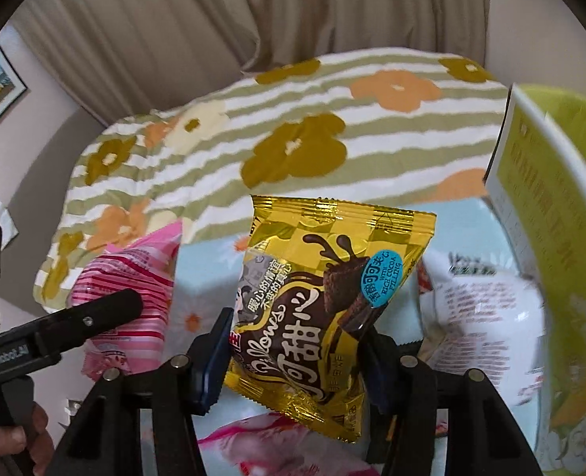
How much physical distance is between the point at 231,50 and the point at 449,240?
1189mm

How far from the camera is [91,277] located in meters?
0.106

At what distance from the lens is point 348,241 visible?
9.2cm

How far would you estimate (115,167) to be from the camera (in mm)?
747

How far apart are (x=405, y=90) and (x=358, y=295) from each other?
2.423 feet

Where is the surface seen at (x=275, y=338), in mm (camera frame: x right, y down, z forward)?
(-7, 38, 86)

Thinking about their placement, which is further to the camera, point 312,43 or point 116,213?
point 312,43

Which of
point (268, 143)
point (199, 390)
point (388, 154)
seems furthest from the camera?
point (268, 143)

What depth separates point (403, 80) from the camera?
59.8 centimetres

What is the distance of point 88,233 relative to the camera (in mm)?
554

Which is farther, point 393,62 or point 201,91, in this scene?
point 201,91

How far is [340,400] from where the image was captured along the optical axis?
0.279 feet

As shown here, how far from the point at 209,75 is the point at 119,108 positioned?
0.573 meters

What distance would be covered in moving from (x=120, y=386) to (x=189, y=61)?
1320 millimetres

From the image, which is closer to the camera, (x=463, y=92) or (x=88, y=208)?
(x=463, y=92)

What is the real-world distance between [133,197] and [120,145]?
15.44 inches

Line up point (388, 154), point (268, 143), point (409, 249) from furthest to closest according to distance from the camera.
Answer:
1. point (268, 143)
2. point (388, 154)
3. point (409, 249)

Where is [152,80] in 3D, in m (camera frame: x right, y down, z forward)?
(-0.747, -0.859, 0.947)

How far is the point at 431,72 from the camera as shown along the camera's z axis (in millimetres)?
598

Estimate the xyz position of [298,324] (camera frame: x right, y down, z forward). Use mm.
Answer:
(2, 31, 85)

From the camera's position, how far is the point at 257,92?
2.503 feet

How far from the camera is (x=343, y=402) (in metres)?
0.085

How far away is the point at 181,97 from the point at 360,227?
138.9cm
